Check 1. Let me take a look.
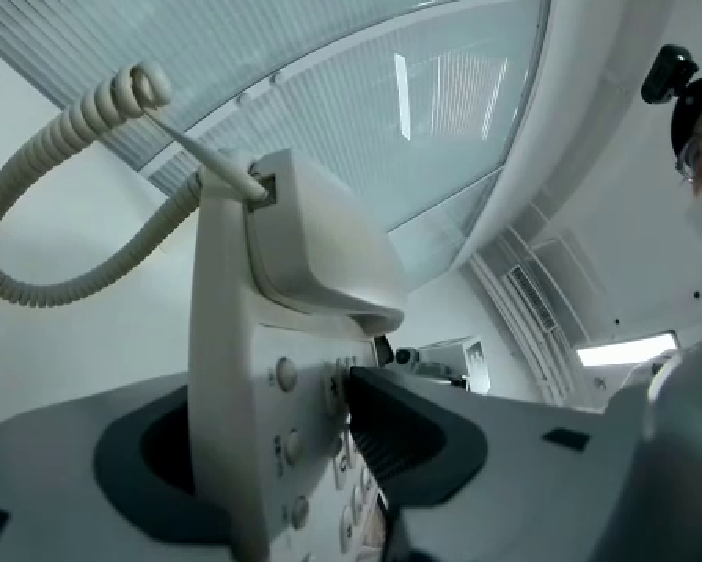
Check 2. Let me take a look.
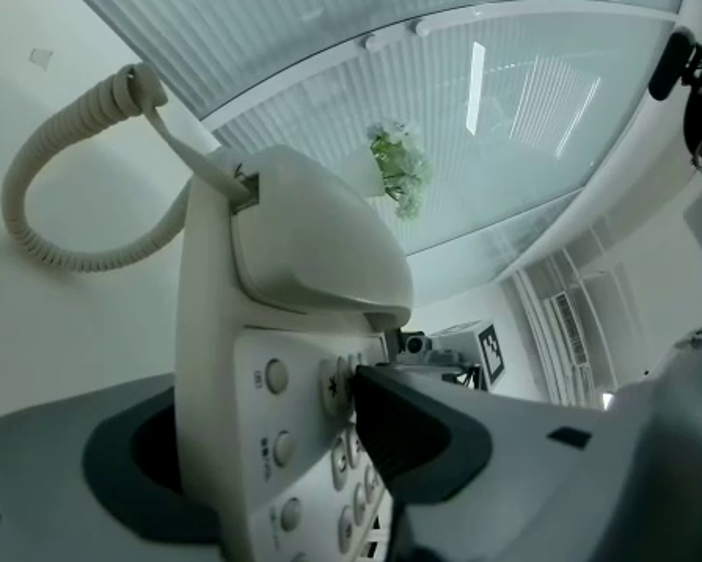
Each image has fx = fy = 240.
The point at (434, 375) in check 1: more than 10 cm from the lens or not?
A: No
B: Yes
B: Yes
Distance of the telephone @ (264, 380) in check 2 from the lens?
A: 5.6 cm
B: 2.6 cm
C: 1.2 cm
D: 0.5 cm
A: 5.6 cm
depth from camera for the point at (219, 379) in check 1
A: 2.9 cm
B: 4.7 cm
B: 4.7 cm
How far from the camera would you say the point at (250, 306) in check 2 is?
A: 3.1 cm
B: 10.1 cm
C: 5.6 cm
C: 5.6 cm
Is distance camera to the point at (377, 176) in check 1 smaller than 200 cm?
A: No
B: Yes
B: Yes
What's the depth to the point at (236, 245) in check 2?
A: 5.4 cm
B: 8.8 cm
A: 5.4 cm
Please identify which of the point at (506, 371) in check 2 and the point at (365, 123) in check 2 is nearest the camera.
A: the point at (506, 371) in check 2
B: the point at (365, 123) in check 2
A: the point at (506, 371) in check 2
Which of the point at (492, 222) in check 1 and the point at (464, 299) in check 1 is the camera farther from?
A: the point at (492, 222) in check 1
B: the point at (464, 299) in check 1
B: the point at (464, 299) in check 1
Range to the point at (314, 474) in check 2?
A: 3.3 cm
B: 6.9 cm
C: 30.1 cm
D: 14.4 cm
B: 6.9 cm
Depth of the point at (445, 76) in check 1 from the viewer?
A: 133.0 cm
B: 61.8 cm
B: 61.8 cm
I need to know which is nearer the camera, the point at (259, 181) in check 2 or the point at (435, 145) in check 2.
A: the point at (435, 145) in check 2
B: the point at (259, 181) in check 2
B: the point at (259, 181) in check 2
